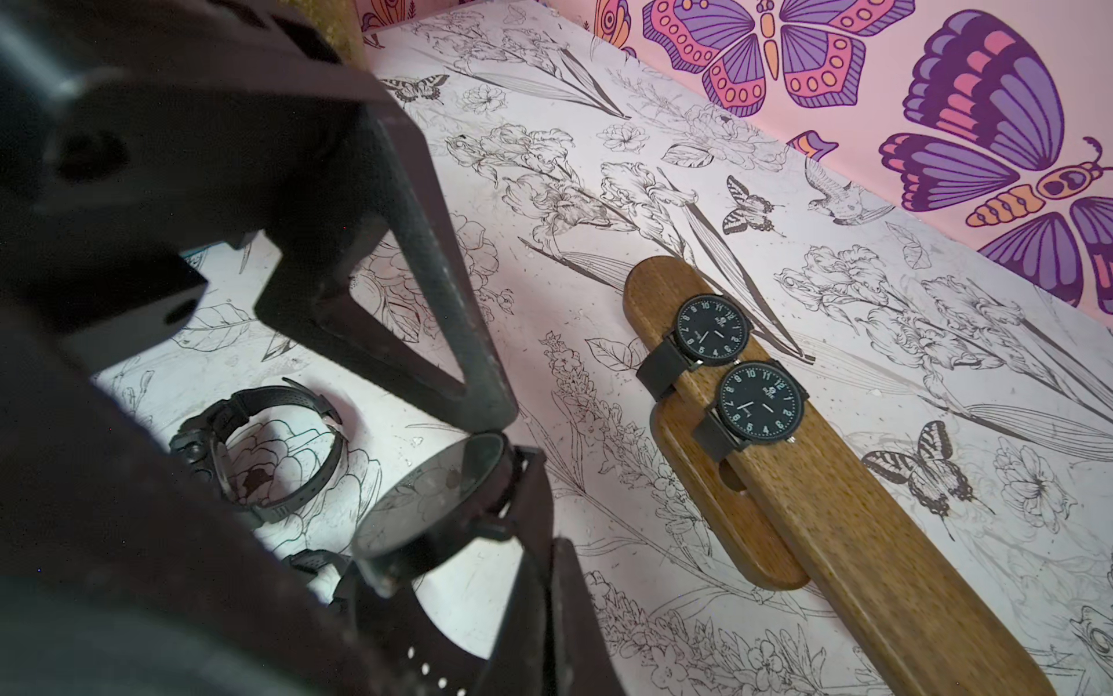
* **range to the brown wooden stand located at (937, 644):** 16.1 cm
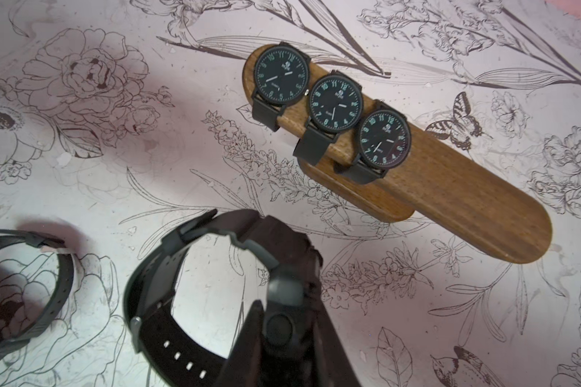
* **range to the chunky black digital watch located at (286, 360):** 7.3 cm
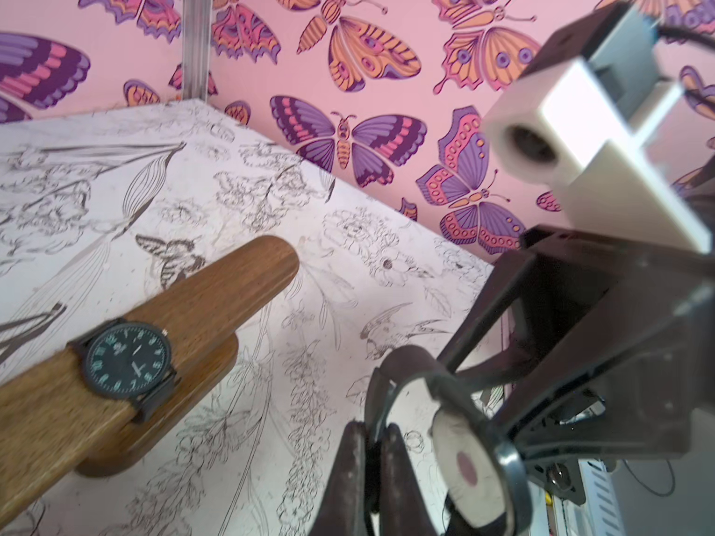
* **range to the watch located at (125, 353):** 17.8 cm
